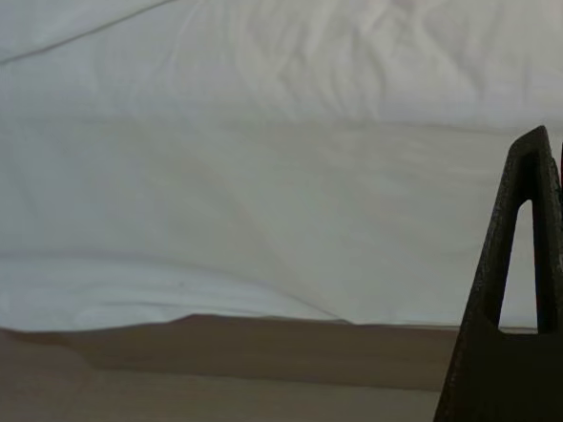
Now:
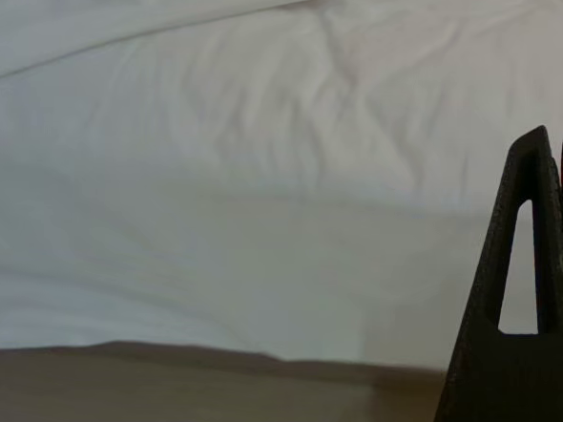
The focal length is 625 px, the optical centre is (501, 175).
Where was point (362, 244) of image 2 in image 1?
[427, 172]
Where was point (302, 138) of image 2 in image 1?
[363, 62]
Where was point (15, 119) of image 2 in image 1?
[97, 70]
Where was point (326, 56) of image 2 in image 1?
out of view
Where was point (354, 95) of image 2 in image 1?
[411, 20]
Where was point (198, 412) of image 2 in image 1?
out of view
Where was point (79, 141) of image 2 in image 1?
[154, 85]
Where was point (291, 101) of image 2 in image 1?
[351, 30]
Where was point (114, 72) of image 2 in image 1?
[185, 20]
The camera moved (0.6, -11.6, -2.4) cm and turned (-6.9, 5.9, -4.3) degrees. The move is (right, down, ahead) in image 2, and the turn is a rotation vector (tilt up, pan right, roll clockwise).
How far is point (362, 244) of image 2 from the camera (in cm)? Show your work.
In image 1: (427, 172)
Lens distortion: small
With the camera's turn undone = (427, 172) rotated by (6.9, -5.9, 4.3) degrees = (363, 87)
Disparity in y = 87 − 244 = -157 px
Pixels from centre = 87 − 175 = -88 px
Depth = (focal length × move down − pixels from centre × move ahead) / disparity = (625 × (-11.6) − (-88) × (-2.4)) / (-157) = (-7250 − 211.2) / (-157) = -7461.2 / (-157) = 47.5 cm
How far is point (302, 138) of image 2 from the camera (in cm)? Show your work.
In image 1: (363, 62)
Lens distortion: small
With the camera's turn undone = (363, 62) rotated by (6.9, -5.9, 4.3) degrees = (301, -36)
Disparity in y = -36 − 138 = -174 px
Pixels from centre = -36 − 175 = -211 px
Depth = (focal length × move down − pixels from centre × move ahead) / disparity = (625 × (-11.6) − (-211) × (-2.4)) / (-174) = (-7250 − 506.4) / (-174) = -7756.4 / (-174) = 44.6 cm
